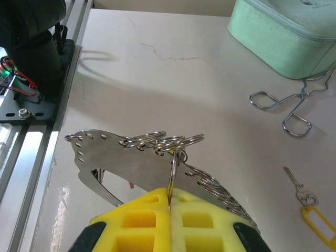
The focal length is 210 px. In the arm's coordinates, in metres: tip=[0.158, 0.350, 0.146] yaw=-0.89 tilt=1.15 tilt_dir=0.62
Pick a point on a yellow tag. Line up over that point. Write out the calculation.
Yellow tag: pixel (314, 219)
Spot straight below the gripper: (151, 248)
Gap right in the image ≈ 0.182 m
Gap up in the image ≈ 0.031 m
Image right, in the arm's axes = (cos(yaw), sin(yaw)) = (cos(-0.89), sin(-0.89)) = (0.629, -0.777)
Image up, in the arm's axes = (-sin(yaw), cos(yaw)) = (0.777, 0.629)
Move = gap right × image right + gap up × image up = 0.182 × (0.629, -0.777) + 0.031 × (0.777, 0.629) = (0.139, -0.122) m
Goal = tip + move = (0.158, 0.350) + (0.139, -0.122) = (0.297, 0.228) m
Length of the move = √(0.139² + (-0.122)²) = 0.185 m
Already lined up (within 0.02 m)? 0.185 ≥ 0.02, so no
